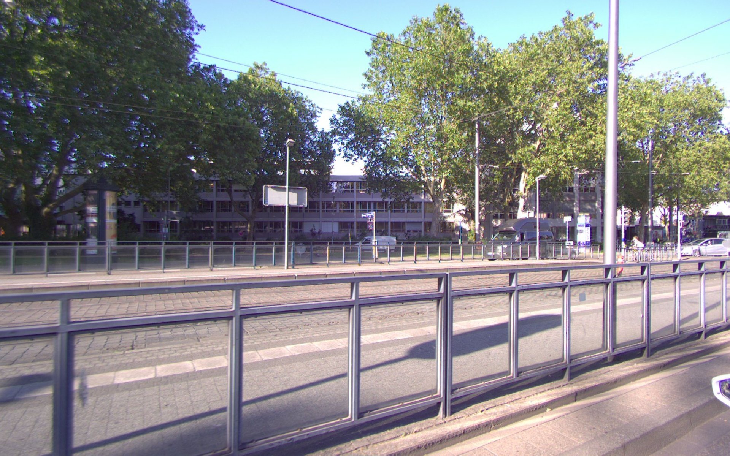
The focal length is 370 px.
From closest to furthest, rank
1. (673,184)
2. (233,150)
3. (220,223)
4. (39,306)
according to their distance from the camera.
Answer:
(39,306) < (233,150) < (673,184) < (220,223)

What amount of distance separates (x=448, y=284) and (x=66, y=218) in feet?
217

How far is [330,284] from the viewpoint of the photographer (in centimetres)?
1114

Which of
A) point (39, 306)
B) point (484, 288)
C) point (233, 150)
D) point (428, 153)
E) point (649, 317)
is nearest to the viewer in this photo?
point (649, 317)

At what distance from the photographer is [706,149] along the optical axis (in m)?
45.1

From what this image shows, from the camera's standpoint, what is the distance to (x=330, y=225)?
197 feet

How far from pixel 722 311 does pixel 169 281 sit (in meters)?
11.5

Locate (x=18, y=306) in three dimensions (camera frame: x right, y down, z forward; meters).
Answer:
(-7.00, 1.46, 7.49)

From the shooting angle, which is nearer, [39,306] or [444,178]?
[39,306]

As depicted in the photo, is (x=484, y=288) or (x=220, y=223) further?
(x=220, y=223)

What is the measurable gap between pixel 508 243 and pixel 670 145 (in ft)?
121

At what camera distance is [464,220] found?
61338 mm

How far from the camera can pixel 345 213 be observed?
60116mm

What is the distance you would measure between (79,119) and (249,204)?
3869cm

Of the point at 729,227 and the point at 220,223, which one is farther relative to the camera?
the point at 729,227

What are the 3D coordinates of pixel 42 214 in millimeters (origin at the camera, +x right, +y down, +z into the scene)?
(-21010, -1019, 24204)

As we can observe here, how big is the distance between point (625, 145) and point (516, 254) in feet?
138

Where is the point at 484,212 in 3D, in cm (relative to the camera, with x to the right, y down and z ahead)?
(1931, -283, 6162)

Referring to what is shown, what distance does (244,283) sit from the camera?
10495mm

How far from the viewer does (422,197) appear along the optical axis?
60815mm

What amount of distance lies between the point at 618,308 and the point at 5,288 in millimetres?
11980

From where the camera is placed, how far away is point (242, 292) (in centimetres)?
974

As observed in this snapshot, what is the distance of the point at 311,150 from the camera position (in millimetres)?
49258
